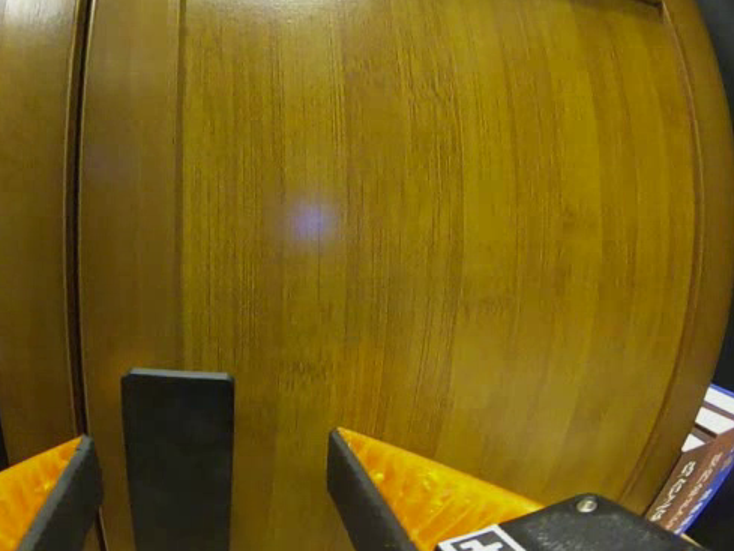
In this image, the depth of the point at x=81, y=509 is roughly 11.3 centimeters.
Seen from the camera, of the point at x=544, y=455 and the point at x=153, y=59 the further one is the point at x=544, y=455.
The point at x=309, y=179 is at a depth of 15.2 centimeters.
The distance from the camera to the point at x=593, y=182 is 17.3 centimeters.
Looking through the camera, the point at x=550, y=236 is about 17.2 centimeters away.
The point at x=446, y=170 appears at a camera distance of 16.0 centimeters.
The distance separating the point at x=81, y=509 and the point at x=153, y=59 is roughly 17.1 centimeters.
